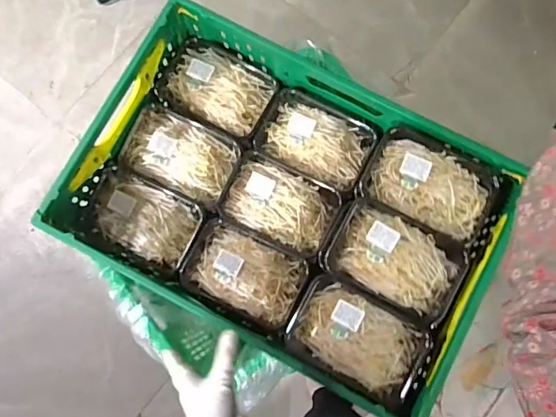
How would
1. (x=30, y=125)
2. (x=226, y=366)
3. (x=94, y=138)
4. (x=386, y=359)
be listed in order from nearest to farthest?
(x=226, y=366) < (x=386, y=359) < (x=94, y=138) < (x=30, y=125)

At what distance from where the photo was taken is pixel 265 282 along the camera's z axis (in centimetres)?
70.4

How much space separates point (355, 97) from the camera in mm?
681

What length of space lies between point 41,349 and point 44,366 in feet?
0.17

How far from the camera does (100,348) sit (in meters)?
1.39

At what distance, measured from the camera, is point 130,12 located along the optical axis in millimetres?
1616

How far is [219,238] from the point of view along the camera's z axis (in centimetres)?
72.5

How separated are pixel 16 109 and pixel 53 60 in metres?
0.22

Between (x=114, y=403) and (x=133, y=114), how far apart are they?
98.6cm

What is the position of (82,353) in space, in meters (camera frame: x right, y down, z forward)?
(-0.584, 0.434, 1.380)

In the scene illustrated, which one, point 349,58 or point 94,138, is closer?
point 94,138

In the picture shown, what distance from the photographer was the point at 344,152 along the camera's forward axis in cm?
73.8

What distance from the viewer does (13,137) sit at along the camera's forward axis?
1510 mm

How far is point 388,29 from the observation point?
1590 millimetres

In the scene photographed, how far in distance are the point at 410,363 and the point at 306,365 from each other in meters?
0.14

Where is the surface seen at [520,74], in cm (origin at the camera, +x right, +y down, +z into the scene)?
(81.7, -45.0, 151.2)

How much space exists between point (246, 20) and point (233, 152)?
1032mm

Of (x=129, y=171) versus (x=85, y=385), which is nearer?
(x=129, y=171)

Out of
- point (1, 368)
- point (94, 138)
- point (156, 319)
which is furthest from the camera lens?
point (1, 368)

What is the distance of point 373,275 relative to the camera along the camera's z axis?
2.068ft

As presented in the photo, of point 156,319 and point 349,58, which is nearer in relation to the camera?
point 156,319

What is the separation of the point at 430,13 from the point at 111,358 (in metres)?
1.53

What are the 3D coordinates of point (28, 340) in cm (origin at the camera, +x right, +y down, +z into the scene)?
(-74.2, 39.5, 138.0)
